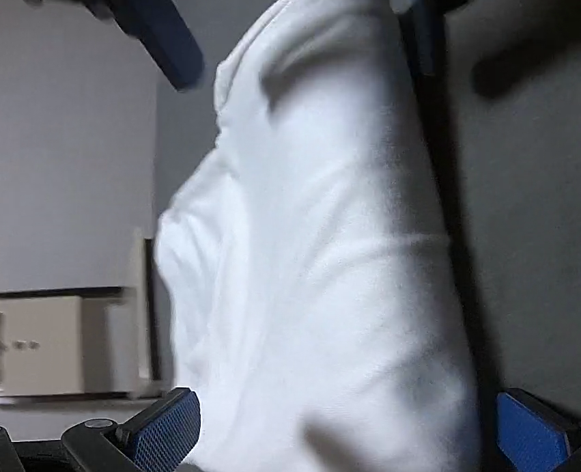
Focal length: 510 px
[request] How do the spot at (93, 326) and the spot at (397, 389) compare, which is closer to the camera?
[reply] The spot at (397, 389) is closer.
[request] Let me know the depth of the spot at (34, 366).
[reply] 1.39 metres.
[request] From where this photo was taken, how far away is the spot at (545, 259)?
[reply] Its depth is about 0.15 metres.
